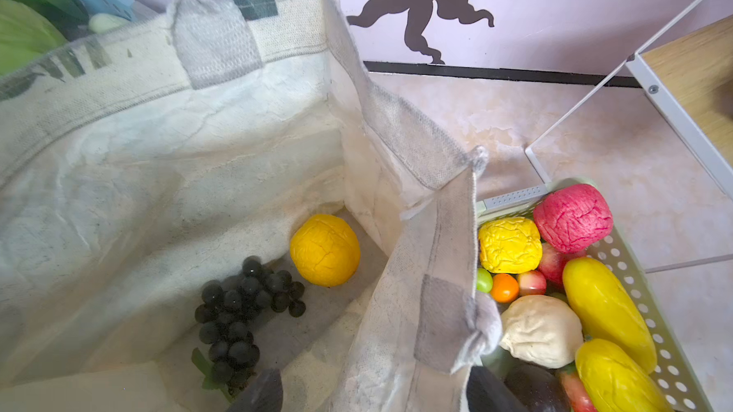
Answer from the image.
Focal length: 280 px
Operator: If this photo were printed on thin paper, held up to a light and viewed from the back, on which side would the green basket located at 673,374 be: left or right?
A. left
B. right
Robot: A. left
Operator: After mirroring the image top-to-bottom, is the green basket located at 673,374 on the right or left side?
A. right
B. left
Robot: A. right
